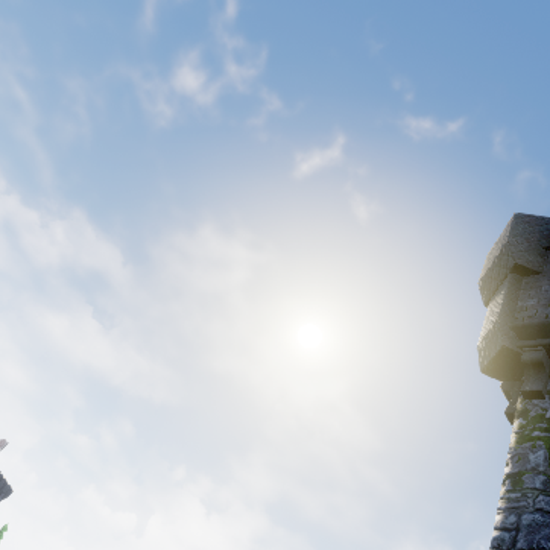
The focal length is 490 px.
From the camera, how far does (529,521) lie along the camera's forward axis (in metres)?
6.77

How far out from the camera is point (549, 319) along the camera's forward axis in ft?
29.1

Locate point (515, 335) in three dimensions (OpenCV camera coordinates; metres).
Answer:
(4.23, 1.11, 9.16)

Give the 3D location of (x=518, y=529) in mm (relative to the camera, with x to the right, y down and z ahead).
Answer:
(3199, 3423, 6771)

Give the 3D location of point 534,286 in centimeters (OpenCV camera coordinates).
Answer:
(489, 25, 991)

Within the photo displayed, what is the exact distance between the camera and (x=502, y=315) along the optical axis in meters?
9.46

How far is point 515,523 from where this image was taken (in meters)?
6.88

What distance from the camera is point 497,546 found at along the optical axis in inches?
269

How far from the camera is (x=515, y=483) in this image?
24.3ft

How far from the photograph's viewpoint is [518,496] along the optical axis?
7.19 metres

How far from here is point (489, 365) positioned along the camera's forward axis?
30.7 ft

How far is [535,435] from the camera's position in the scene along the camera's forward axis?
25.6 ft
